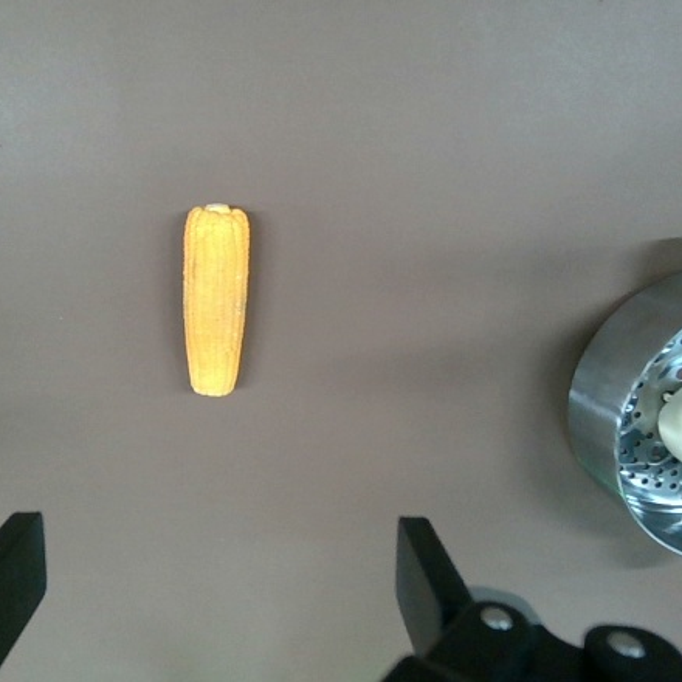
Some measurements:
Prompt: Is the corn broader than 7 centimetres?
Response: no

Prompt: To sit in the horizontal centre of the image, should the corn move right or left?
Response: right

